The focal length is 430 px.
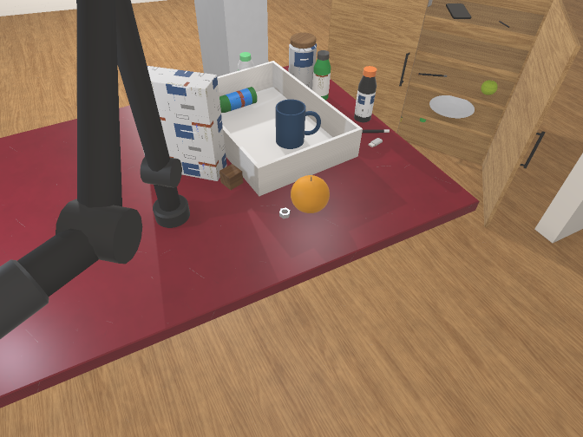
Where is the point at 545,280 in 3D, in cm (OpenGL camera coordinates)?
(97.9, -24.0, -172.6)

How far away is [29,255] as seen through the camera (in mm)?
349

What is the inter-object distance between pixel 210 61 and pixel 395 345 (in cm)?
175.6

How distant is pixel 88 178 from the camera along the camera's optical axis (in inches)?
15.11

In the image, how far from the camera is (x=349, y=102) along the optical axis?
1.156m

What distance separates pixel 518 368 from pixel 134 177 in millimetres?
1356

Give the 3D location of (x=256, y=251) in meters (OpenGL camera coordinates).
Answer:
(-0.066, -0.062, -0.789)

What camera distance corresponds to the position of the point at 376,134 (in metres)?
1.054

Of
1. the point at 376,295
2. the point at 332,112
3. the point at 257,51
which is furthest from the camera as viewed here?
the point at 257,51

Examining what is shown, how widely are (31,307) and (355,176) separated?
2.362 ft

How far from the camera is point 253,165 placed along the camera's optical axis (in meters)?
0.853

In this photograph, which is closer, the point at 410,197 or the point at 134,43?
the point at 134,43

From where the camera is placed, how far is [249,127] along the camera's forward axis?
1065 millimetres

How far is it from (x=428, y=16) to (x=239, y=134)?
131.8 centimetres

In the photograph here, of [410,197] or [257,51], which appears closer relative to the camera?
[410,197]

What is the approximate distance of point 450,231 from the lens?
1894 mm

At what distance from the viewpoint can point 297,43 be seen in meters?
1.078

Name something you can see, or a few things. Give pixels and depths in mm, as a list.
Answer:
- cube (231, 177): 883 mm
- bottle (365, 94): 1036 mm
- box (191, 120): 823 mm
- jar (303, 57): 1097 mm
